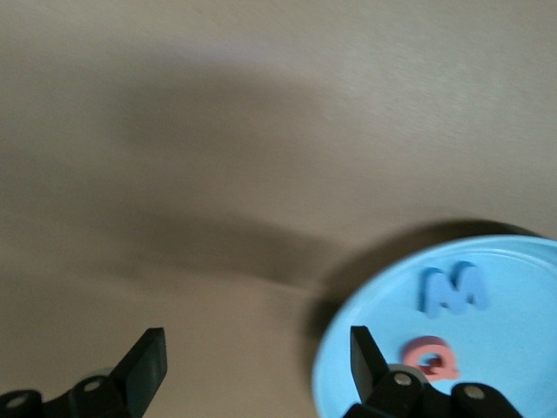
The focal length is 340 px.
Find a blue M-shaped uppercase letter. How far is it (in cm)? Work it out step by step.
Pixel: (444, 292)
Edge pixels: (423, 295), (483, 283)
Size in the image = √((483 - 423)² + (295 - 283)²) = 61 px
Actual size ≈ 3.5 cm
Depth = focal length · actual size / size in the image = 340 · 3.5 / 61 = 19.5 cm
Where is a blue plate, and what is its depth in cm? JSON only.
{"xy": [501, 340], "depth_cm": 21.7}
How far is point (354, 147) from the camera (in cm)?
18.4
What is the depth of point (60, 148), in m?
0.19
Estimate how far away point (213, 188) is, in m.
0.20
